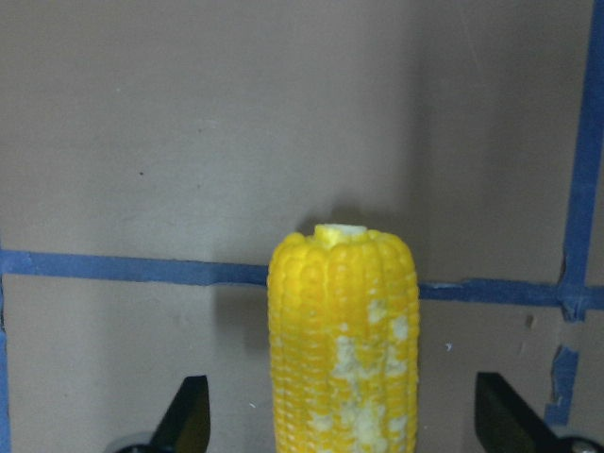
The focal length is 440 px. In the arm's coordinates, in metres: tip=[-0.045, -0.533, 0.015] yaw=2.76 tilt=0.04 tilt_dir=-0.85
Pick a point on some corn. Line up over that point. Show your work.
Corn: at (344, 341)
Spot straight below the gripper: (338, 385)
Error right in the image ≈ 0.002 m
Error up in the image ≈ 0.028 m
Image right, in the arm's axes = (cos(yaw), sin(yaw)) = (cos(2.76), sin(2.76)) = (-0.928, 0.372)
Image up, in the arm's axes = (-sin(yaw), cos(yaw)) = (-0.372, -0.928)
Move = error right × image right + error up × image up = 0.002 × (-0.928, 0.372) + 0.028 × (-0.372, -0.928) = (-0.012, -0.025) m
Goal = tip + move = (-0.045, -0.533) + (-0.012, -0.025) = (-0.057, -0.558) m
Distance to move = √((-0.012)² + (-0.025)²) = 0.028 m
Lined up before the move (within 0.02 m)? 0.028 ≥ 0.02, so no
